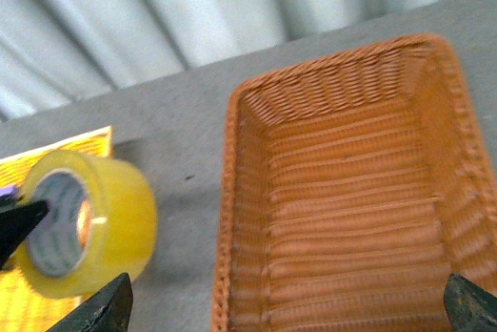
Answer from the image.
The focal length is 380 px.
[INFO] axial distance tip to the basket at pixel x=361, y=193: 27.1 centimeters.
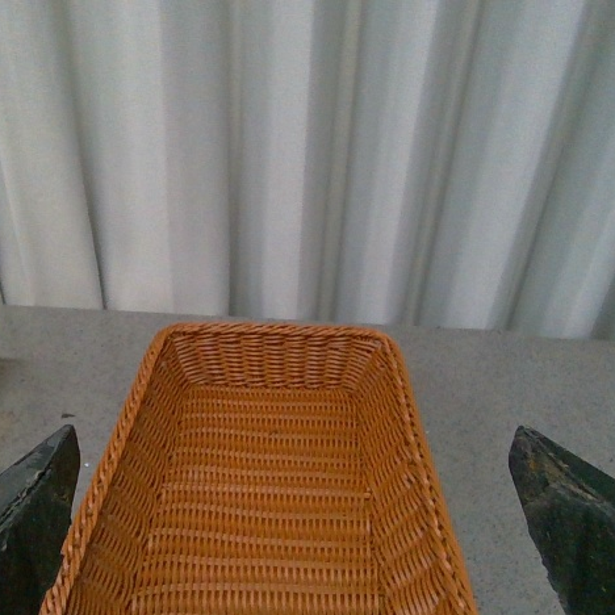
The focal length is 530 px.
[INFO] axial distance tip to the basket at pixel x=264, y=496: 21.9 centimeters.
